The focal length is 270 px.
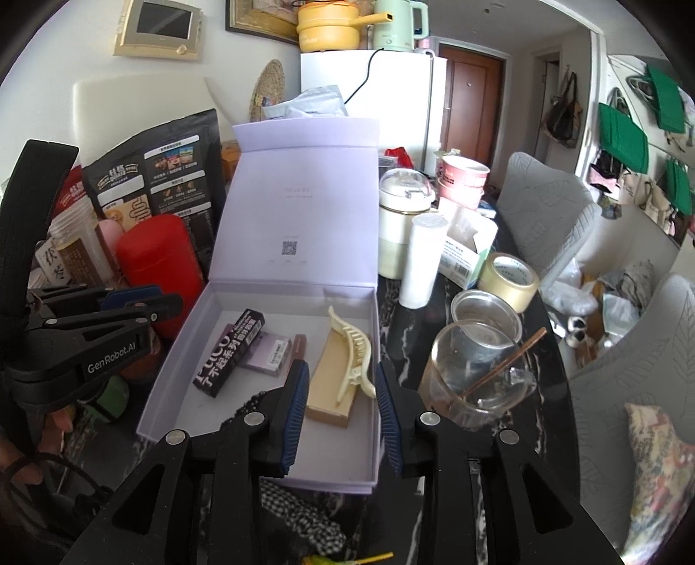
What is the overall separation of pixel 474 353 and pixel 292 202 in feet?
0.96

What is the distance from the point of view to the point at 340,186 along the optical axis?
35.0cm

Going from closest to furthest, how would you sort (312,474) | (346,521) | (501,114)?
1. (346,521)
2. (312,474)
3. (501,114)

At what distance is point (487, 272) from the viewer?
0.38m

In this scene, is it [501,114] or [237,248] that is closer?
[237,248]

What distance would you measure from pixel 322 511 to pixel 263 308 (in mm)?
263

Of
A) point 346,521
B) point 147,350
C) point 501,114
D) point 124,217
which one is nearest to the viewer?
point 147,350

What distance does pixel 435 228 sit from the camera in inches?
11.59

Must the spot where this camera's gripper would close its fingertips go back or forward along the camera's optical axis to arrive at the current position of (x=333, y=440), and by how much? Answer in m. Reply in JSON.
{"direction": "forward", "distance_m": 0.108}

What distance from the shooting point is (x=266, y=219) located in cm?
34.3

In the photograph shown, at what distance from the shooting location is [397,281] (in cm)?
42.2

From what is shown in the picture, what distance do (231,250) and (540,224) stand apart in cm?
65.1

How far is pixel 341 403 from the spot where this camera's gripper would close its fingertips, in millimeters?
117

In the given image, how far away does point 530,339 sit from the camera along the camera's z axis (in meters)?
0.18

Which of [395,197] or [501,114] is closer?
[395,197]

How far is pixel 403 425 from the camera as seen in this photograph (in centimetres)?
7.6

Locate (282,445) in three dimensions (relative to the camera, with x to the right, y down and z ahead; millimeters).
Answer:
(-18, 45, 71)

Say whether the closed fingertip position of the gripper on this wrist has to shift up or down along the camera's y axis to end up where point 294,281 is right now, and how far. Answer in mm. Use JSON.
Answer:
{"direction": "up", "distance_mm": 55}

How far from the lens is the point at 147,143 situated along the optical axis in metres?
0.26

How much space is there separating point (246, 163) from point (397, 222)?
25.4 cm

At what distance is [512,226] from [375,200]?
1.664 feet

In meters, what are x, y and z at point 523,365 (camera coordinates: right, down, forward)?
(0.153, 0.058, 0.183)

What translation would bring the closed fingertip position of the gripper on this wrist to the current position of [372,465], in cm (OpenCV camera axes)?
(2.3, 9.7, 5.1)

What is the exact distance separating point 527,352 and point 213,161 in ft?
1.72

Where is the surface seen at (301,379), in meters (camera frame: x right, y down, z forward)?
(-0.016, 0.033, 0.102)

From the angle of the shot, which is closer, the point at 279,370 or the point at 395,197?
the point at 279,370

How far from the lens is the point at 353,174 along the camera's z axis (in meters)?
0.35
